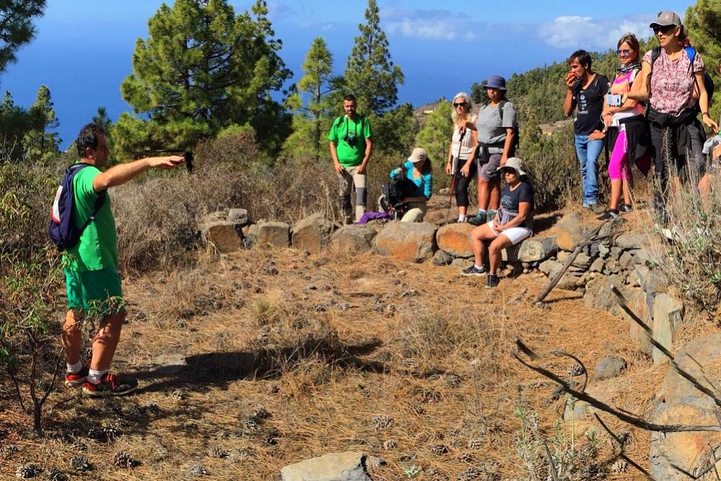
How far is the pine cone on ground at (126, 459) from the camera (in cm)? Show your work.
Endpoints: (112, 460), (140, 462)
True span ≈ 14.3 cm
Apparent span = √((140 - 112)² + (462 - 460)²) = 28 px
Focal length ≈ 690 px
Depth = focal length × true span / apparent span = 690 × 14.3 / 28 = 352.4 cm
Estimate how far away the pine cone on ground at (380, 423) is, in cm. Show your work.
Endpoints: (370, 422), (393, 422)
True span ≈ 13.3 cm
Apparent span = 393 - 370 = 23 px
Depth = focal length × true span / apparent span = 690 × 13.3 / 23 = 399.0 cm
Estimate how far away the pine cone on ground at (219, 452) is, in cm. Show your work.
Endpoints: (207, 451), (228, 454)
True span ≈ 11.7 cm
Apparent span = √((228 - 207)² + (454 - 451)²) = 21 px
Depth = focal length × true span / apparent span = 690 × 11.7 / 21 = 384.4 cm
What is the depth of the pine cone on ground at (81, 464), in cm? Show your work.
Endpoints: (70, 465), (92, 465)
True span ≈ 11.0 cm
Apparent span = 92 - 70 = 22 px
Depth = focal length × true span / apparent span = 690 × 11.0 / 22 = 345.0 cm
